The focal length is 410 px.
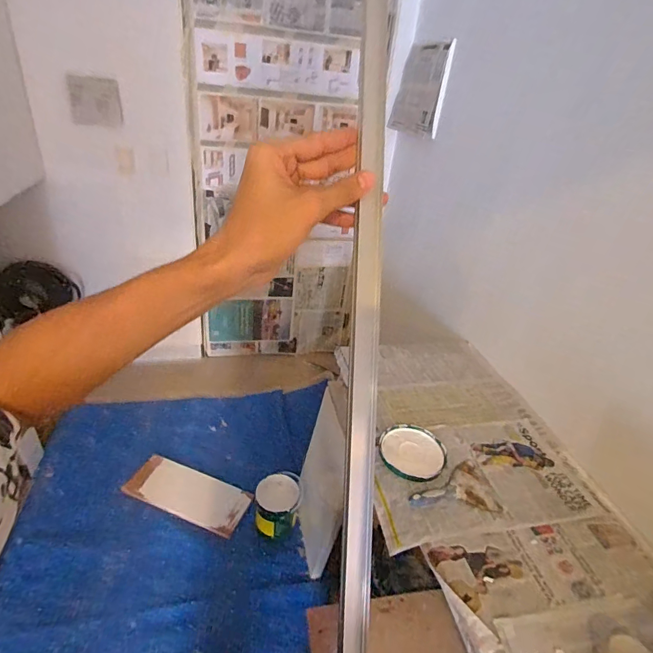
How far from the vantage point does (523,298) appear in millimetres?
1538

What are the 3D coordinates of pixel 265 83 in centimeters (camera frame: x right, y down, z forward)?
(-31.5, -124.5, 208.8)

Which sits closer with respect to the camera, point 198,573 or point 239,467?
point 198,573

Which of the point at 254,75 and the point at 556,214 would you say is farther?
the point at 254,75

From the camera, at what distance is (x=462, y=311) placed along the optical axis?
179.8cm

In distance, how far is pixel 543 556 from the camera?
2.985ft

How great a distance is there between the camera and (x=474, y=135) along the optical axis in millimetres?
1727

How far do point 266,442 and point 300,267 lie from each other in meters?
1.103

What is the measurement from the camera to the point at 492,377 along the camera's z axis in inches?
58.27

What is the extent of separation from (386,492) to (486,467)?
0.974 feet

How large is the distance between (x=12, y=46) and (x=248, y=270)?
2.438 meters

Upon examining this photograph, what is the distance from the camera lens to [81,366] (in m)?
0.320

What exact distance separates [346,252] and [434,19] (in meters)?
1.246

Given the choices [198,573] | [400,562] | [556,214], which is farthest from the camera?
[198,573]

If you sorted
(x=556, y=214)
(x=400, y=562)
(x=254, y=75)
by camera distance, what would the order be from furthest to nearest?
(x=254, y=75), (x=556, y=214), (x=400, y=562)

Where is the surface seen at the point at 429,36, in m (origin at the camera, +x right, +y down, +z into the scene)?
(0.506, -1.425, 2.010)

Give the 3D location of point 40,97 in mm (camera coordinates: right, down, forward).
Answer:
(-1418, -1136, 2004)

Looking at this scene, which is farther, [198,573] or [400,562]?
[198,573]

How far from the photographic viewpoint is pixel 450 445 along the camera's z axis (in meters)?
1.147

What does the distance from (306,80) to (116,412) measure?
2.016 meters

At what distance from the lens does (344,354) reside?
146.4 centimetres

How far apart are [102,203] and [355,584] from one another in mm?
2539

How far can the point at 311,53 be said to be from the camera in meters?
2.069
